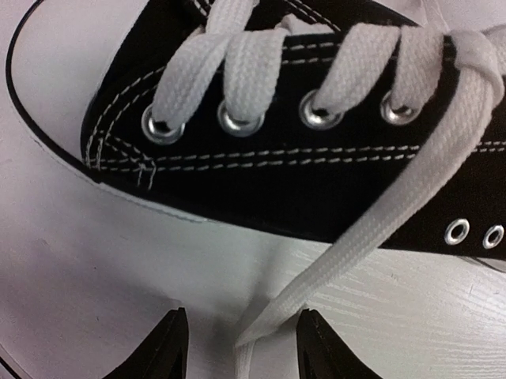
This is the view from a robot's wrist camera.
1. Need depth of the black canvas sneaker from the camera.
6.3 cm
